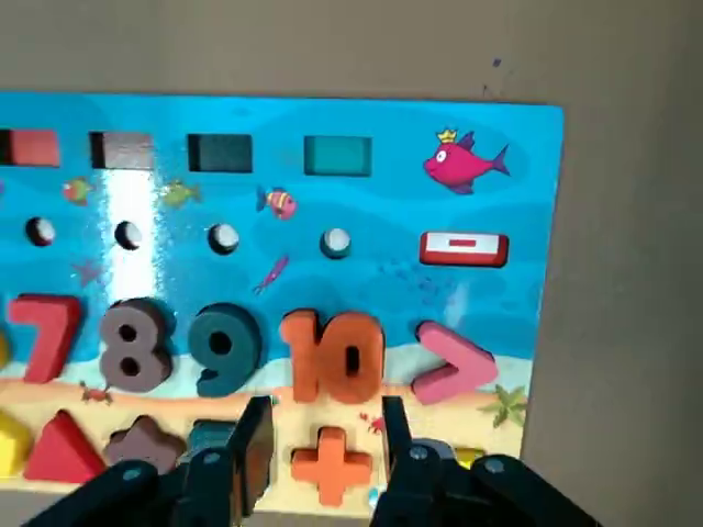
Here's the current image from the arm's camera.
[request] Please report the distance between the lens and the orange plus near (327, 464). I need it in inches. Leave out the unit.
[reply] 7.1
[request] What's the range from the camera to pixel (305, 122)? I need it in inches. Leave out the unit.
[reply] 6.1
[request] For this image, determine the depth of pixel (163, 426). I need it in inches. Leave out the unit.
[reply] 7.4
[request] does pixel (688, 288) exceed 14 inches in distance from the camera
Write 1 for yes and 0 for no.
[reply] 0
[request] From the camera, how far is pixel (475, 40)? I need it in inches. Leave out the unit.
[reply] 5.9
[request] I want to know how far pixel (538, 469) is from the camera. I need it in inches. Leave out the unit.
[reply] 7.3
